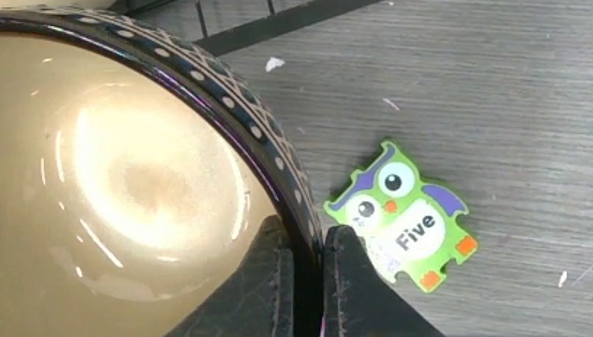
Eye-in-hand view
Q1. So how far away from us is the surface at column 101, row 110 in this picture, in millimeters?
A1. 166 mm

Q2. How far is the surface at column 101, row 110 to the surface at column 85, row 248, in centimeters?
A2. 4.0 cm

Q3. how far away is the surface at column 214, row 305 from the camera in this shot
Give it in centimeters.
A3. 9.4 cm

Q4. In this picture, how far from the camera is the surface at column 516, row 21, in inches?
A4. 12.0 in

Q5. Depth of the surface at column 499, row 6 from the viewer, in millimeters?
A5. 306 mm

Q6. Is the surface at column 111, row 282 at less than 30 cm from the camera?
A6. yes

